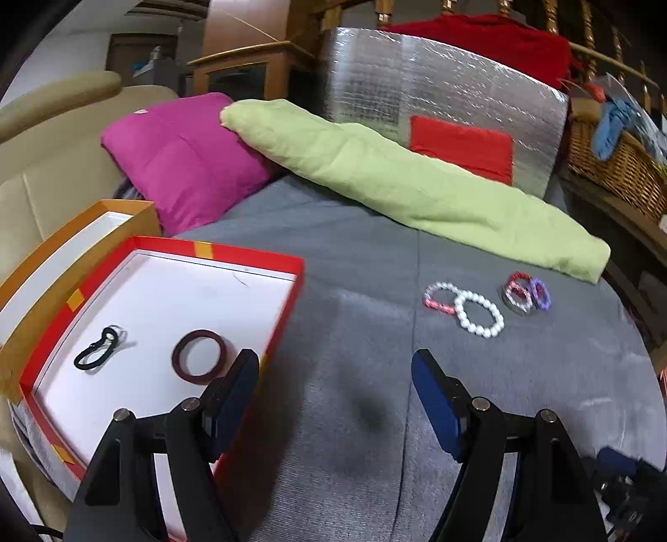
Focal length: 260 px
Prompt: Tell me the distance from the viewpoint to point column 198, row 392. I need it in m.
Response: It's 0.157 meters away.

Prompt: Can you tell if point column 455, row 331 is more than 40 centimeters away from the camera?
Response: no

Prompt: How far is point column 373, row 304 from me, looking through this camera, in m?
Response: Point column 373, row 304 sits about 0.261 meters away.

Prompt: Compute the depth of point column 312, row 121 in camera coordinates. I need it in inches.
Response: About 15.3 inches from the camera.

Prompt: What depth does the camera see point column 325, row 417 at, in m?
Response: I'd say 0.162 meters.

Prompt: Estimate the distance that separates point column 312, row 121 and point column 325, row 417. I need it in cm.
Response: The distance is about 44.8 centimeters.

